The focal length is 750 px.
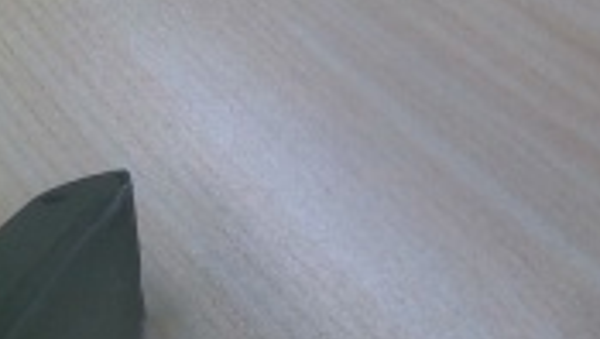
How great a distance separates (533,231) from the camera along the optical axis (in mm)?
107

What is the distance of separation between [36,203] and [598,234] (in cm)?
7.6

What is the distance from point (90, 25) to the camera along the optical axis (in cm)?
13.3

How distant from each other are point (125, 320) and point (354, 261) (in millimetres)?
33

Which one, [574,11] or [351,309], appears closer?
[351,309]

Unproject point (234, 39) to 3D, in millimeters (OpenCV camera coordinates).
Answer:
(-11, -22, 129)

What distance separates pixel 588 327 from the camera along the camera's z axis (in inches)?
3.92

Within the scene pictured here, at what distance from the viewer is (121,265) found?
3.51 inches

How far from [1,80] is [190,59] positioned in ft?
0.10

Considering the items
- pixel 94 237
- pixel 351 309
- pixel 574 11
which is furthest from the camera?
pixel 574 11

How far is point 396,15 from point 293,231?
0.142ft

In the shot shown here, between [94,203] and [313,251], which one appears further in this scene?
[313,251]

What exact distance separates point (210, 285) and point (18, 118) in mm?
45

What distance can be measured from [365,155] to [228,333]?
0.111ft

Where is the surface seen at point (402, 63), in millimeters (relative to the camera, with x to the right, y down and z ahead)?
(17, -18, 123)

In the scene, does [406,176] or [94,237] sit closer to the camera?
[94,237]

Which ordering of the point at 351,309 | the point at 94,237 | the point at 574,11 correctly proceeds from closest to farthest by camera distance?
the point at 94,237
the point at 351,309
the point at 574,11

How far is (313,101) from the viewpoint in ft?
0.40

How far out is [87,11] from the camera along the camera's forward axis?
0.14 m

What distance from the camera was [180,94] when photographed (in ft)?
0.41

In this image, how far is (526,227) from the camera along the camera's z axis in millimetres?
107

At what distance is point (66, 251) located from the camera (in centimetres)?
7.6

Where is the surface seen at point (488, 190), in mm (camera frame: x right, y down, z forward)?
(29, 3, 111)
